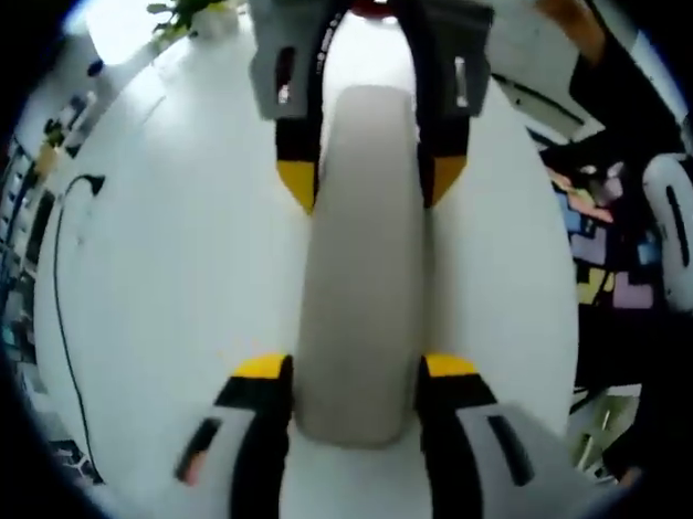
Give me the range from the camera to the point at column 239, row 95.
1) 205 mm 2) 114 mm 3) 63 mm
1
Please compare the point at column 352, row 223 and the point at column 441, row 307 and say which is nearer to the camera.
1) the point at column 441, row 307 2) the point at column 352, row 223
2
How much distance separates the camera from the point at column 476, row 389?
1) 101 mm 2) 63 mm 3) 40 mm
2
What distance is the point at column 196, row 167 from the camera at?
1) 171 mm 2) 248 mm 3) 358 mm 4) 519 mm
1
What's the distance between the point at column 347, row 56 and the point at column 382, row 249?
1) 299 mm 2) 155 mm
1
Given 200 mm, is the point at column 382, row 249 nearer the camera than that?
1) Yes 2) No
1
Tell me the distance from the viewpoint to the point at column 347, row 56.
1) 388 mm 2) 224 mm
2
